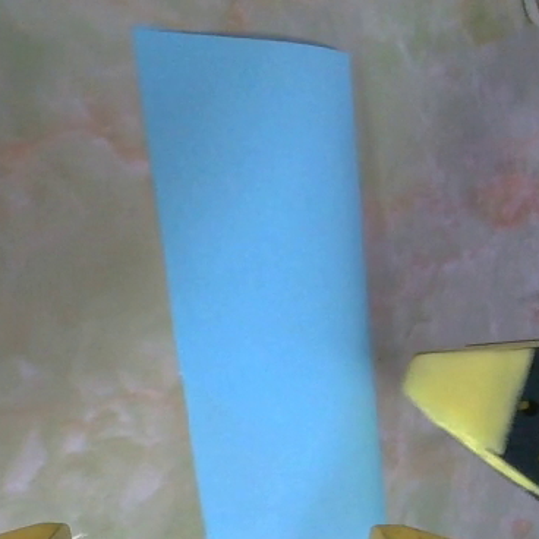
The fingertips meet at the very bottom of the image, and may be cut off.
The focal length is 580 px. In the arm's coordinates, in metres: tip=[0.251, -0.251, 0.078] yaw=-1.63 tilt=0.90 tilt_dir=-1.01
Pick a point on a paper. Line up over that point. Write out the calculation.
Paper: pixel (249, 123)
Spot straight below the gripper: (28, 447)
Offset right in the picture: about 0.076 m
Offset up in the picture: about 0.097 m
Picture right, in the arm's axes = (cos(yaw), sin(yaw)) = (cos(-1.63), sin(-1.63)) = (-0.059, -0.998)
Picture up, in the arm's axes = (-sin(yaw), cos(yaw)) = (0.998, -0.059)
Move = offset right * picture right + offset up * picture up = 0.076 * (-0.059, -0.998) + 0.097 * (0.998, -0.059) = (0.092, -0.082) m
Target = tip + move = (0.251, -0.251) + (0.092, -0.082) = (0.343, -0.333) m
Distance to move = sqrt(0.092^2 + (-0.082)^2) = 0.123 m
Lined up to begin with (within 0.02 m)? 0.123 >= 0.02, so no
